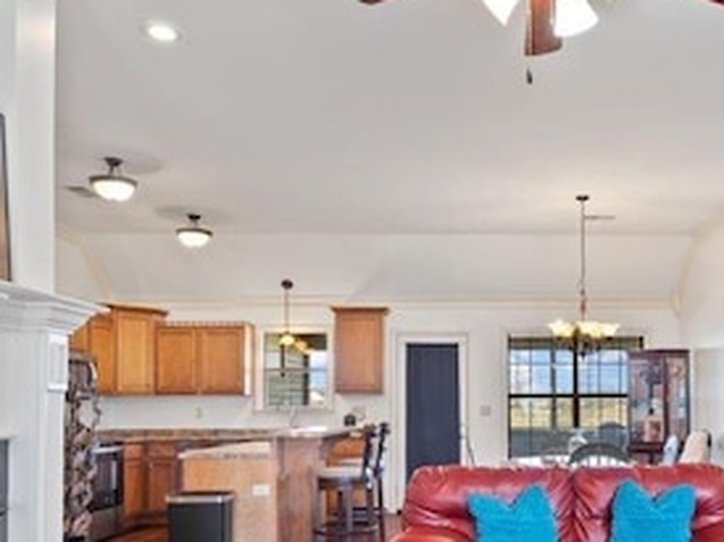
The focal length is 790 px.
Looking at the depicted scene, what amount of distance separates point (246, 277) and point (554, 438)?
3.89 metres

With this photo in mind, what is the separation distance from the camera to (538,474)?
3886 millimetres

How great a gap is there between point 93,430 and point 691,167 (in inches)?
171

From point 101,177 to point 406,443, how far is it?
442 centimetres

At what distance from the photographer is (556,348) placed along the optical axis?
9.04 metres

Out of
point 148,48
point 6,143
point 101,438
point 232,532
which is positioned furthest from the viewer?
point 101,438

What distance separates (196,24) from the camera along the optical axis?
13.0 feet

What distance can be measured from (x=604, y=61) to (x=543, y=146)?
1.37 metres

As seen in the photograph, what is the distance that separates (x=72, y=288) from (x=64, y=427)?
19.3 ft

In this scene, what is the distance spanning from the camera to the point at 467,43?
3927 mm

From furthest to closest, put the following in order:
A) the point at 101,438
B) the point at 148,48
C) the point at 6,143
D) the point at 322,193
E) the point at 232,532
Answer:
1. the point at 101,438
2. the point at 322,193
3. the point at 232,532
4. the point at 148,48
5. the point at 6,143

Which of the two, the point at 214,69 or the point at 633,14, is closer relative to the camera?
the point at 633,14

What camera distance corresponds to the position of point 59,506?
10.6 feet

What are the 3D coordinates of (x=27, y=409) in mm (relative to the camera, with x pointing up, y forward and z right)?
(-530, 3168, -1201)

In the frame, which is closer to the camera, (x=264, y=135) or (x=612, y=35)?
(x=612, y=35)

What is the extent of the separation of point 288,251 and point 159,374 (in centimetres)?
196

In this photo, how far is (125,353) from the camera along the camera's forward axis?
899cm

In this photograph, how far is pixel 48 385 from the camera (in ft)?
10.6

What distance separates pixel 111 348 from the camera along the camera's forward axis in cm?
896

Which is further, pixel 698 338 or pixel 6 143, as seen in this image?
pixel 698 338

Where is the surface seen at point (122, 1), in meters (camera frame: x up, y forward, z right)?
(1.11, 3.80, -0.97)

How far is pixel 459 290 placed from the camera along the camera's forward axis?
900 cm

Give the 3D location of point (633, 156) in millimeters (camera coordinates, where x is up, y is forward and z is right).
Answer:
(804, 5470, 1912)
